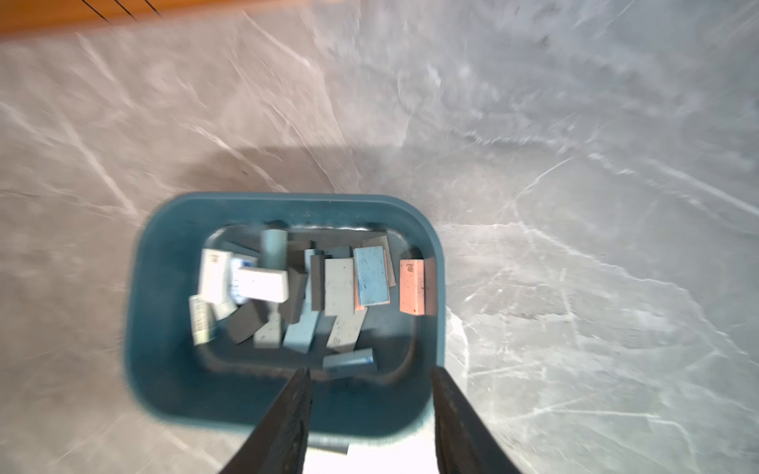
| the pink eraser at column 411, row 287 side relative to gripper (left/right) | right |
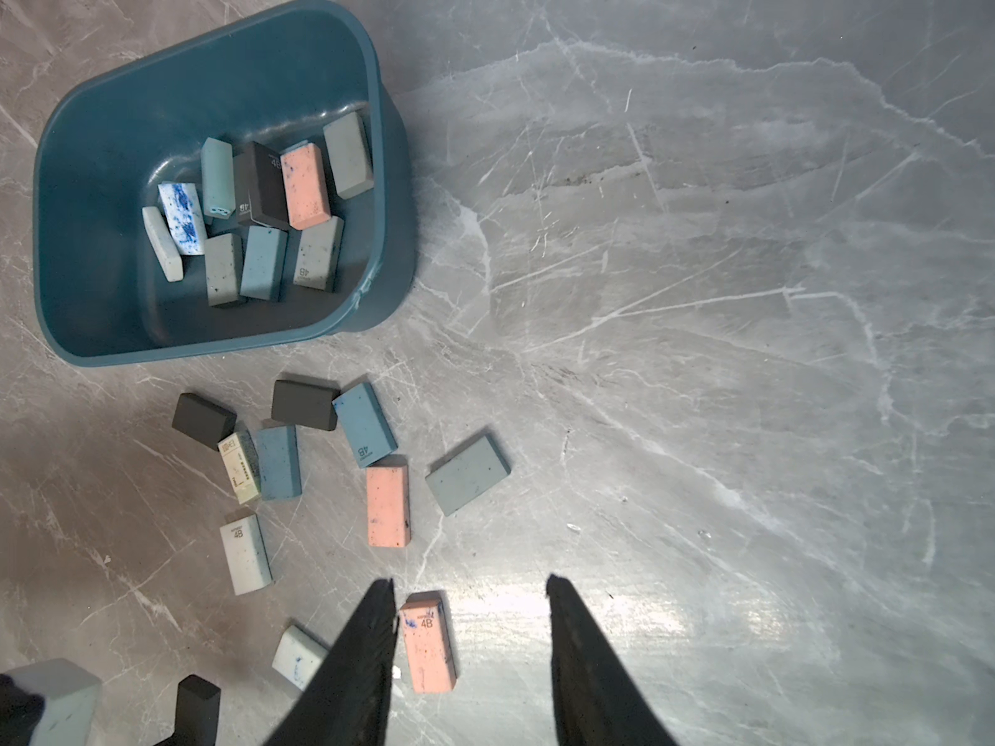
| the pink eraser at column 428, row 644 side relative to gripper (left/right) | left |
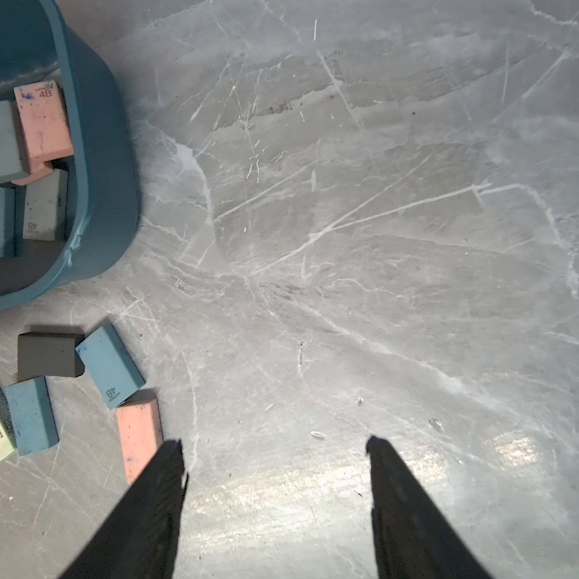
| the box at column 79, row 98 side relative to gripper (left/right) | left |
